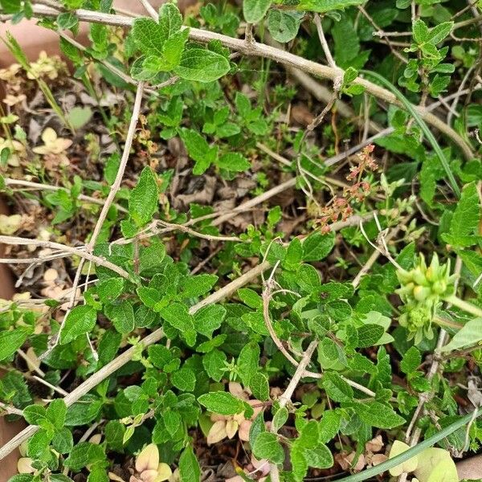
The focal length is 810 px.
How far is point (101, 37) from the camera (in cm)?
52.2
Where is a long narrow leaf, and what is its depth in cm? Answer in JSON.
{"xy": [421, 124], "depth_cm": 51.4}
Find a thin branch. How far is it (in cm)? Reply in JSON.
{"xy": [273, 56], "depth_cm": 49.6}
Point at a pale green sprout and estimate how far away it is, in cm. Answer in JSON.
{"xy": [423, 296], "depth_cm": 40.5}
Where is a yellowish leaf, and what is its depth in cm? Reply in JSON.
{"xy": [406, 463], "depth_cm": 48.7}
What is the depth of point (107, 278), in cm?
48.4
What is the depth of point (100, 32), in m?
0.521
